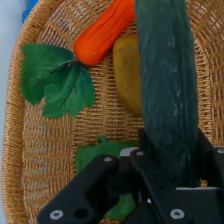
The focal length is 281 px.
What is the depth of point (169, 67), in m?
0.151
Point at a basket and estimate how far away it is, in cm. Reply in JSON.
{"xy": [21, 154], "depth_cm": 32.0}
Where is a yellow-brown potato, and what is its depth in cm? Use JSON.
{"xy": [126, 77], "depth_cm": 30.4}
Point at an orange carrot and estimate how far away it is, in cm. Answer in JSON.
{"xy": [104, 30], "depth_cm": 32.4}
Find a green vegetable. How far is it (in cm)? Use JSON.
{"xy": [87, 154], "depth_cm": 28.4}
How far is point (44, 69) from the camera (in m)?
0.348
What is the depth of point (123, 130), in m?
0.335
